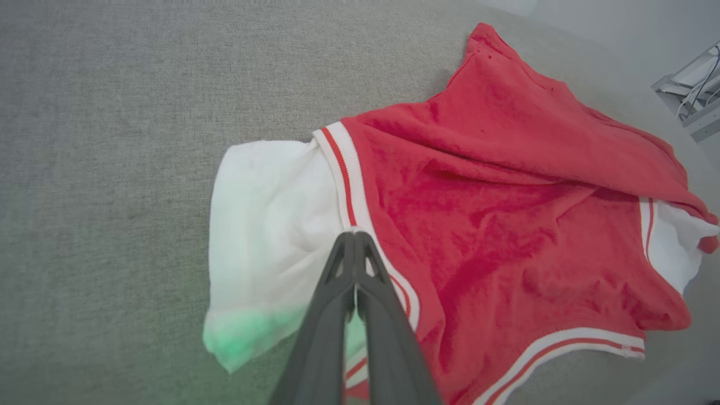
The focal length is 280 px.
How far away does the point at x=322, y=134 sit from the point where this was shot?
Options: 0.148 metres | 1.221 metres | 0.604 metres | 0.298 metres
0.148 metres
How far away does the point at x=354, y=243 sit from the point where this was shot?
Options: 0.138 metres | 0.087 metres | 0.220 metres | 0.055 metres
0.087 metres
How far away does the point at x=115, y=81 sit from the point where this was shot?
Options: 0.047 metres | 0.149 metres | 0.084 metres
0.149 metres
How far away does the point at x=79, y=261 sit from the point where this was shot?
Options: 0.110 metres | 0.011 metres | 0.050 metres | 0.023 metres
0.110 metres
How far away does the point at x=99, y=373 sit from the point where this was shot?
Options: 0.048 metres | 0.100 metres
0.100 metres
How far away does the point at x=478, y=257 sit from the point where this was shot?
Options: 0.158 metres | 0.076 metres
0.158 metres
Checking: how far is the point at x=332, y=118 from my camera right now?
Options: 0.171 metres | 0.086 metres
0.171 metres
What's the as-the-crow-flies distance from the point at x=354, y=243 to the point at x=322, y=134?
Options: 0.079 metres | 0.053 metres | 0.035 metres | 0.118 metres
0.079 metres
